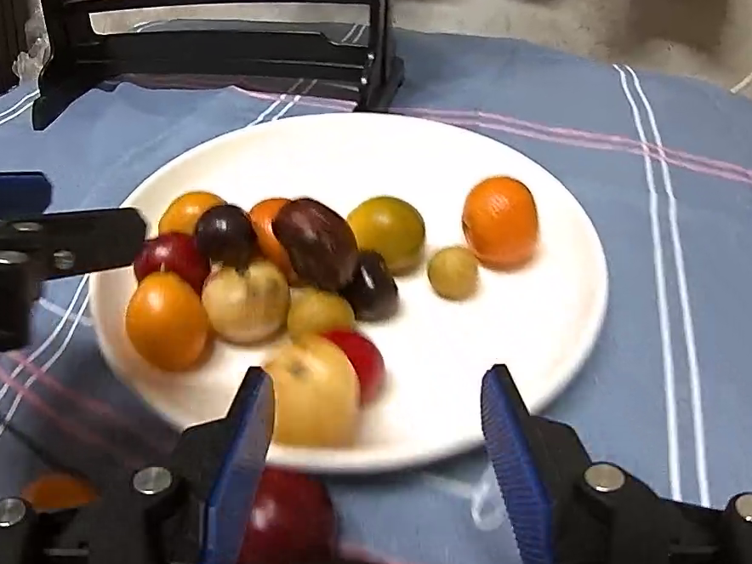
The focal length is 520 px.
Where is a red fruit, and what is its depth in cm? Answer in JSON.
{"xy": [291, 530], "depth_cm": 14.4}
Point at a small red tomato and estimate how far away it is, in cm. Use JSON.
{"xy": [376, 373], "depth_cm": 19.9}
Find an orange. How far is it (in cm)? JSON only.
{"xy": [498, 207], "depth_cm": 25.5}
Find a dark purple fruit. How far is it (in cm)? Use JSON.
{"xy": [314, 234], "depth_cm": 21.0}
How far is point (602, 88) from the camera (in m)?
0.447
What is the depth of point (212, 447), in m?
0.087
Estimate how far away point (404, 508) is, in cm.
17.9
